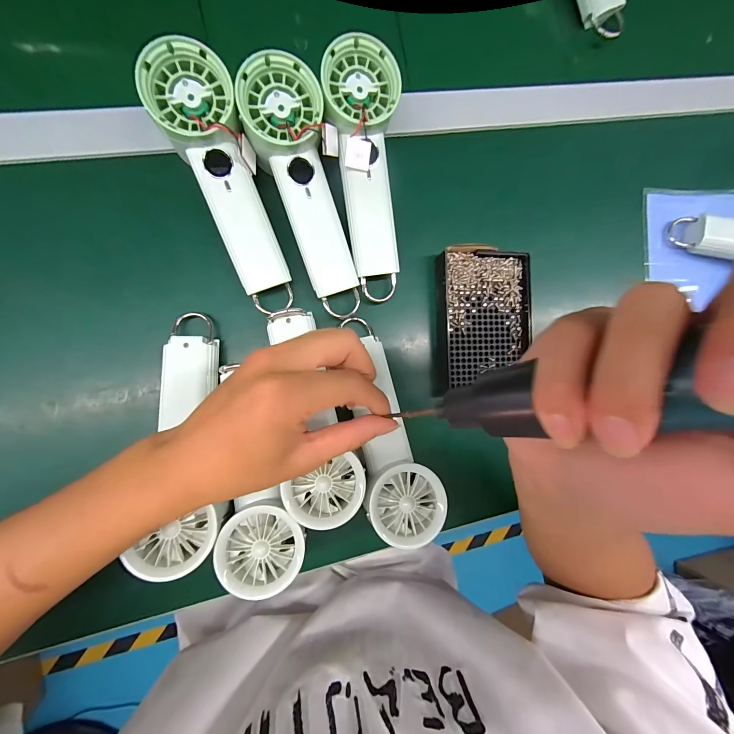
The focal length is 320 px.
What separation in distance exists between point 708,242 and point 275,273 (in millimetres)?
457

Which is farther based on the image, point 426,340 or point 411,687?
point 426,340

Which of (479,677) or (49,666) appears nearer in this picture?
(479,677)

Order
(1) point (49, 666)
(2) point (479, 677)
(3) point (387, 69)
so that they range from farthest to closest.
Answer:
(1) point (49, 666) → (3) point (387, 69) → (2) point (479, 677)

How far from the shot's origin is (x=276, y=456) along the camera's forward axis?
0.168 meters

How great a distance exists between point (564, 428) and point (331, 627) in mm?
290

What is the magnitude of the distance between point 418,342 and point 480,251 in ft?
0.347

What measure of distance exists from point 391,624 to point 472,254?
0.349 m

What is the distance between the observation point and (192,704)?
0.730ft

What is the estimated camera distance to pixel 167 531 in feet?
0.727

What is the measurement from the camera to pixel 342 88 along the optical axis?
0.835 ft

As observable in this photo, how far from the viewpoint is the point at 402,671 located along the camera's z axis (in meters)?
0.237

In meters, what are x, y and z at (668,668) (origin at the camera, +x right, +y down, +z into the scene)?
(0.190, 0.189, 0.199)

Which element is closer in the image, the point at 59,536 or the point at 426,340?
the point at 59,536

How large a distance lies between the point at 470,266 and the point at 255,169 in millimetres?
210

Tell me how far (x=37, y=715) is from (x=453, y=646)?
134.1 centimetres

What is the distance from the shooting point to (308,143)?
257 mm

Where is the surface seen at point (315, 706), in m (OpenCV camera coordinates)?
(-0.035, 0.229, 0.213)

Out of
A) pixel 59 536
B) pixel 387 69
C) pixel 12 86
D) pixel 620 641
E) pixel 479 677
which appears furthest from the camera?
pixel 12 86

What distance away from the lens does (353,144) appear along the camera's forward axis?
258 millimetres

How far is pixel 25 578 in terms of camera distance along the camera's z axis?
0.504 feet

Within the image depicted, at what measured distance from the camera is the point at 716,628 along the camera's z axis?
87.9cm

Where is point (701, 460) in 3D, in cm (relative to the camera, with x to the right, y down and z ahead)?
(10.7, 3.0, 10.1)
